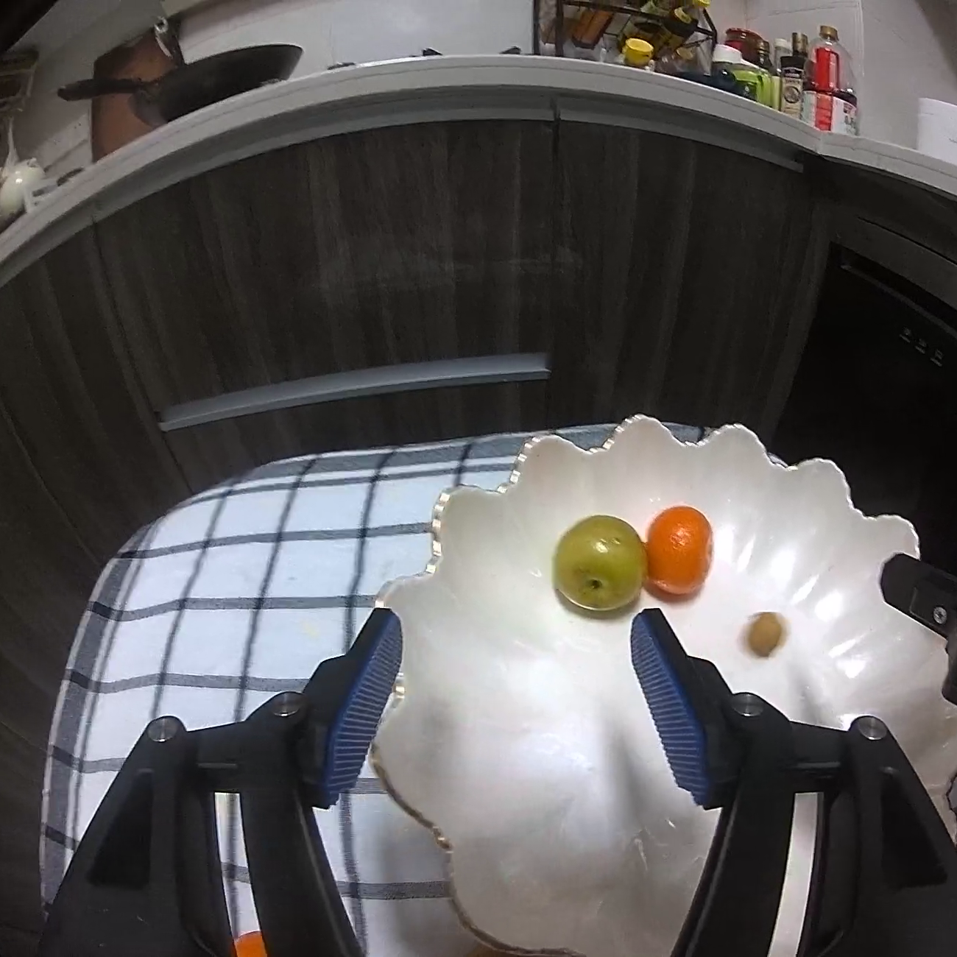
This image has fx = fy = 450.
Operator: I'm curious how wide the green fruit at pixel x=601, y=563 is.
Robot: ~0.045 m
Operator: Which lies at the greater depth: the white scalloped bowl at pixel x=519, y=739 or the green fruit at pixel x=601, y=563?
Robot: the green fruit
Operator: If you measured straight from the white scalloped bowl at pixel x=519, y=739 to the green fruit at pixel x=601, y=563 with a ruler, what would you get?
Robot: ~0.089 m
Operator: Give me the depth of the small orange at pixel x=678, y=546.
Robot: ~0.217 m
